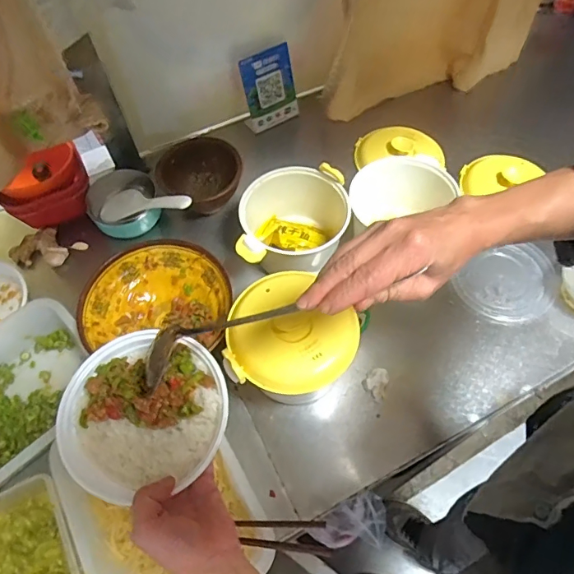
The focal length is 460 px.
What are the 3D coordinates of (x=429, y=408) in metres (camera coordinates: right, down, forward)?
(0.210, 0.179, 0.676)

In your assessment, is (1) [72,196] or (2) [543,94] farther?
(2) [543,94]

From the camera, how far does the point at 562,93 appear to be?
43.32 inches

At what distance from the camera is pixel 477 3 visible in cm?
96.1

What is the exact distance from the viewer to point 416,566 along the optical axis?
48.41 inches

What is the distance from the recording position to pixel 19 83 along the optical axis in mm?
643

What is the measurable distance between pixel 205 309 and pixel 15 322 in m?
0.292

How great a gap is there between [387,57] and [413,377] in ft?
2.323

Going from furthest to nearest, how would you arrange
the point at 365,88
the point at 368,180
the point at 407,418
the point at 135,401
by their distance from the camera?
the point at 365,88 → the point at 368,180 → the point at 407,418 → the point at 135,401

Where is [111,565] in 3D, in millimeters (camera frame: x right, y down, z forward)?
(-214, 340, 560)

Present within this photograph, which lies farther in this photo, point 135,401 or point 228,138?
point 228,138

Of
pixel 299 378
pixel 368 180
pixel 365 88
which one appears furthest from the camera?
pixel 365 88

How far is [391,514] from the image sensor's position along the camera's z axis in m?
1.233

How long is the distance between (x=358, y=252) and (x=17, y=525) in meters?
0.561

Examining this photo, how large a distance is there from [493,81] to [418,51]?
19.1cm

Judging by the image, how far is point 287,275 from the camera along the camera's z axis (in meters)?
0.644

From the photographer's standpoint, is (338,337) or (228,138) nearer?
(338,337)

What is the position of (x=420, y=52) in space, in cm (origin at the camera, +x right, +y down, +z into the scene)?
(29.7, -52.2, 102.0)

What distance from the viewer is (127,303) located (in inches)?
29.14

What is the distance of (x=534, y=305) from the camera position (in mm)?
755

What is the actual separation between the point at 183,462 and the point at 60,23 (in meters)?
0.607

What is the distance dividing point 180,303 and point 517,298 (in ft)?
1.828

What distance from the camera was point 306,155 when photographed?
1.033 m
